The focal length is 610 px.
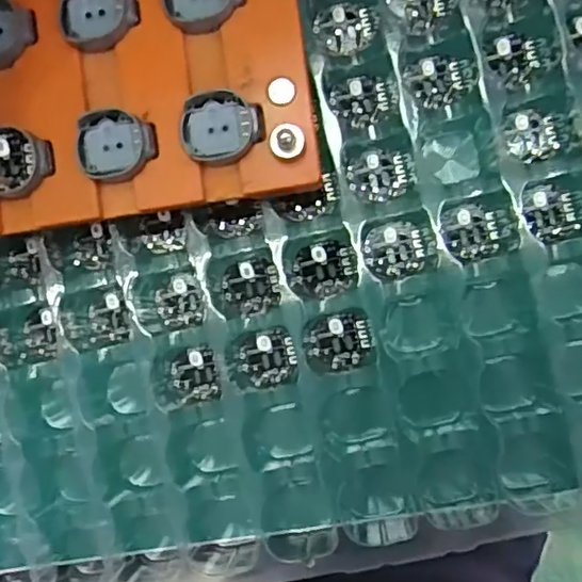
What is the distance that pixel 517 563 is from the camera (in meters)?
0.399

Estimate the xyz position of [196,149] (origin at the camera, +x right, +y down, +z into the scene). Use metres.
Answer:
(-0.035, -0.052, 0.227)

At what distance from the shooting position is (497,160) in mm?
251

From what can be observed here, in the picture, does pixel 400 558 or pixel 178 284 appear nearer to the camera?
pixel 400 558

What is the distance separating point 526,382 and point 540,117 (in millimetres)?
107

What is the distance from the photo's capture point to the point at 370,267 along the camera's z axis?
0.841ft

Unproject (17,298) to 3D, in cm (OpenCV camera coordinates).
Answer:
(-12.1, 0.4, 27.3)

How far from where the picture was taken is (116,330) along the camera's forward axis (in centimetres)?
26.9

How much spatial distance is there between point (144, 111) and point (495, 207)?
0.470ft

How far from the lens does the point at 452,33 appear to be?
0.829 feet

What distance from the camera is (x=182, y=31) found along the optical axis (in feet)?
0.749

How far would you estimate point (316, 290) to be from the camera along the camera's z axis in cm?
25.9

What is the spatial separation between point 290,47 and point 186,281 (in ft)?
0.343

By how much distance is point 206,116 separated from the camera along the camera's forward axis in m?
0.225

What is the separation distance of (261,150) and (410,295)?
0.086m

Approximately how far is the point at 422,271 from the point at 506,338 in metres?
0.042

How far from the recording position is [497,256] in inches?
9.84

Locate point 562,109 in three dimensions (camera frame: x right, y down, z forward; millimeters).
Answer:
(109, -73, 246)

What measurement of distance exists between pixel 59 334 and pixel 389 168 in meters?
0.159
